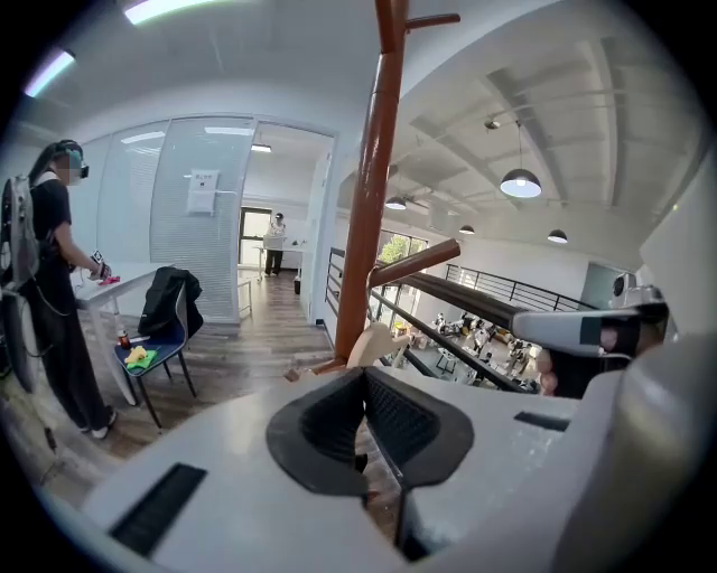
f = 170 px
pixel 492,292 camera depth	5.12 m
the pole at 370,203 depth estimate	0.15 m
pixel 447,287 or pixel 361,307 farther away	pixel 447,287
